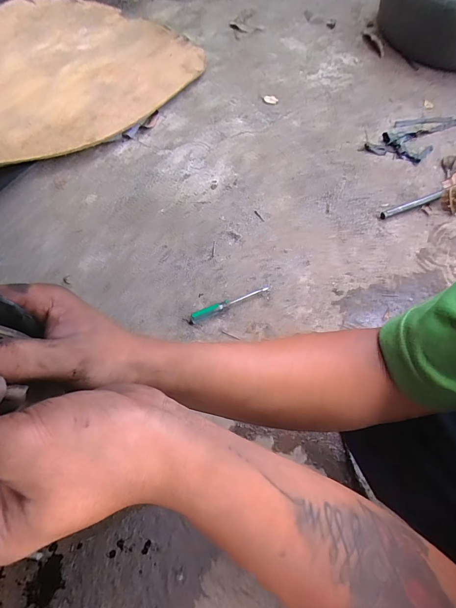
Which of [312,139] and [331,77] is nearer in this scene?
[312,139]

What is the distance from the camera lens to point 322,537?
6.79 inches

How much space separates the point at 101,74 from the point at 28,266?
25.24 inches

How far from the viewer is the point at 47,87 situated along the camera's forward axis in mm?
1034

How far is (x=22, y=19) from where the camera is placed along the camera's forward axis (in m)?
1.279

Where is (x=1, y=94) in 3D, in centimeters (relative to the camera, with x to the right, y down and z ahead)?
(-70.1, -64.9, 103.5)

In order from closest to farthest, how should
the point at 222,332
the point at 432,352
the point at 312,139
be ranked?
the point at 432,352 → the point at 222,332 → the point at 312,139

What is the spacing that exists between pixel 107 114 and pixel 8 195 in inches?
14.38

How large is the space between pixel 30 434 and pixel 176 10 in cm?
164.7

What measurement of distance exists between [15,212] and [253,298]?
2.168 ft

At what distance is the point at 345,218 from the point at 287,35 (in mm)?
840

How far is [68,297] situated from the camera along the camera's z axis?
0.729ft

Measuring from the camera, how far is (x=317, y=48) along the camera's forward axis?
1.142 meters

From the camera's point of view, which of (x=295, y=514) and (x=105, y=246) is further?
(x=105, y=246)

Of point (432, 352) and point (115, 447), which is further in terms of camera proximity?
point (432, 352)

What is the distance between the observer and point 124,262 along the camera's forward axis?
0.804m

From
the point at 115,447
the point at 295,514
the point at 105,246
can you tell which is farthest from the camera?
the point at 105,246

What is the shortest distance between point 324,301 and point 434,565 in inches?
22.69

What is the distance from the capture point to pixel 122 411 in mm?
151

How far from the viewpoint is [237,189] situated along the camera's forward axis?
2.926 ft

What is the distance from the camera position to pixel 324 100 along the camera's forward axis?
1031mm

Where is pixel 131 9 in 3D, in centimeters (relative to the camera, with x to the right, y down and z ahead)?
(-38.2, -116.7, 132.4)

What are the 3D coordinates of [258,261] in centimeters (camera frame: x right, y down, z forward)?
(7.3, -10.0, 79.1)
